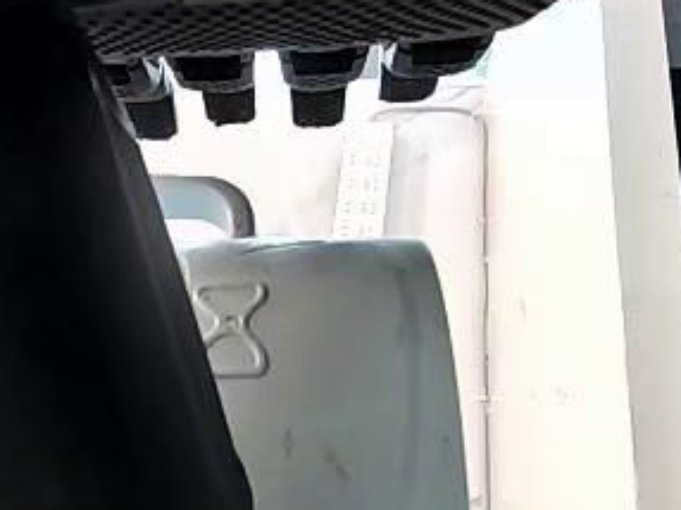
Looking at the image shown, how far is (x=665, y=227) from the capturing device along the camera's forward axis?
48.5 cm

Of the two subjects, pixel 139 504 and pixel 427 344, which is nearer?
pixel 139 504

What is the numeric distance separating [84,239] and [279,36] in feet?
0.16

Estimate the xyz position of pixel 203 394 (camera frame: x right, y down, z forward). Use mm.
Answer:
(-14, 14, 73)

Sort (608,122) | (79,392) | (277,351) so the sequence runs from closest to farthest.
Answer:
1. (79,392)
2. (277,351)
3. (608,122)

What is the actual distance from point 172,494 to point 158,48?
0.06 meters

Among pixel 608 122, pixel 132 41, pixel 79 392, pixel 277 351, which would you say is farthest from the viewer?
pixel 608 122

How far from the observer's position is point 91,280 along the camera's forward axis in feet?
0.19

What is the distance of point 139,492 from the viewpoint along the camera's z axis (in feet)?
0.21

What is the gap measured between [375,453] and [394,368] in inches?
0.53

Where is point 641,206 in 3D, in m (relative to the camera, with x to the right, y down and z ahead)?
(0.193, -0.032, 0.495)

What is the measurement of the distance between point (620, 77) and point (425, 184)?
1.972 feet

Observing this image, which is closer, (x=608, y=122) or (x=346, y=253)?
(x=346, y=253)

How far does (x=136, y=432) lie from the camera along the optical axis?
2.46 inches

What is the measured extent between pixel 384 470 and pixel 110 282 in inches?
2.21

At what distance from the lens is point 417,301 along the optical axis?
11.8 cm

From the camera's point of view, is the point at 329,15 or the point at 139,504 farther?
the point at 329,15

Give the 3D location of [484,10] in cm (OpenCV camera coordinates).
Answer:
(1.6, -2.8, 8.5)

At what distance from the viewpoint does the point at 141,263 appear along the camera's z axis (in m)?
0.06

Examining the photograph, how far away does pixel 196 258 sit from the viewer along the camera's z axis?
12.3 cm

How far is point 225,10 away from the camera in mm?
78

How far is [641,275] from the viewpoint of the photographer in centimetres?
47.9
